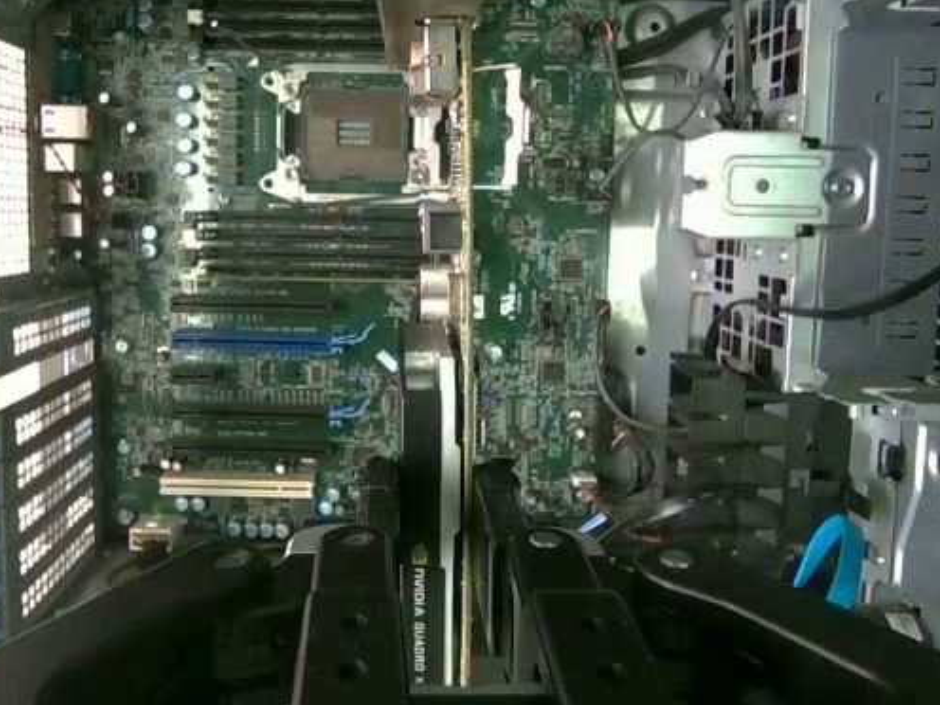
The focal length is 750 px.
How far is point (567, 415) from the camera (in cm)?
42.7
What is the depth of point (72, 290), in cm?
39.7
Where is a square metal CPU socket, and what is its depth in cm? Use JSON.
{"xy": [355, 129], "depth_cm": 41.2}
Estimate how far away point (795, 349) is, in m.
0.349
